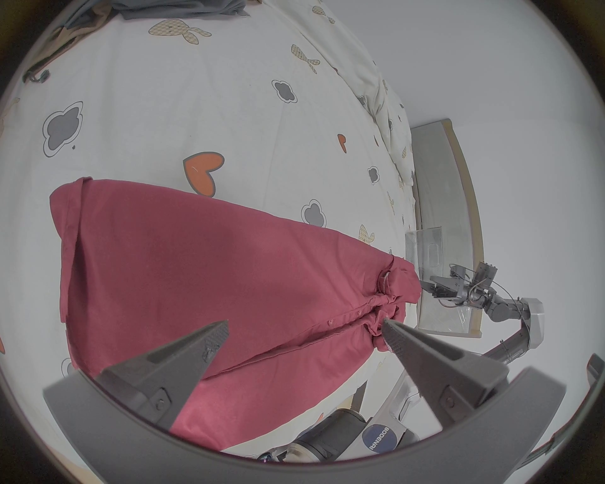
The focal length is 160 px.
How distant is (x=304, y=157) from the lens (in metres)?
0.206

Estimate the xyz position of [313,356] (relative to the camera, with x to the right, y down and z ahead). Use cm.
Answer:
(1.3, 13.4, 16.8)

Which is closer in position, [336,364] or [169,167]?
[169,167]

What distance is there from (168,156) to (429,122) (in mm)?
1616

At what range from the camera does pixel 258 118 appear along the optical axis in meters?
0.155

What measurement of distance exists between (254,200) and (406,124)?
1.033 meters

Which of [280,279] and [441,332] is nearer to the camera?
[280,279]

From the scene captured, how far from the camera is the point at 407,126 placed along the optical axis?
0.688 metres

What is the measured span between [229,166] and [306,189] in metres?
0.100

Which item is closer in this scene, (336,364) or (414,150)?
(336,364)

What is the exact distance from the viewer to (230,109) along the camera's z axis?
0.131m

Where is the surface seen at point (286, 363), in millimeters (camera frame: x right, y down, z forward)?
(-16, 118, 137)

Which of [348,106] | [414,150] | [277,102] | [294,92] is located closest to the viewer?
[277,102]

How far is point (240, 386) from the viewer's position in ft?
0.333

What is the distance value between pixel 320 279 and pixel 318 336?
74mm

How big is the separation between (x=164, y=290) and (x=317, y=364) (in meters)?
0.184

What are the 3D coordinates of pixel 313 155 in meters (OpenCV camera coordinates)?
(0.016, -0.126, 0.219)

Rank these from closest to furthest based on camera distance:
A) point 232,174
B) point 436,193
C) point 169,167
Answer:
point 169,167
point 232,174
point 436,193

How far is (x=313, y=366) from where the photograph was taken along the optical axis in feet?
0.549

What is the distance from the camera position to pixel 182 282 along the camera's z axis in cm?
9.2

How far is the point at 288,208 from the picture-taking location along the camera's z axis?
18.2 centimetres

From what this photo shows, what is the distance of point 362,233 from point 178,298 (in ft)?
1.008

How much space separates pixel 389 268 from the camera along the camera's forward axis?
1.185 ft
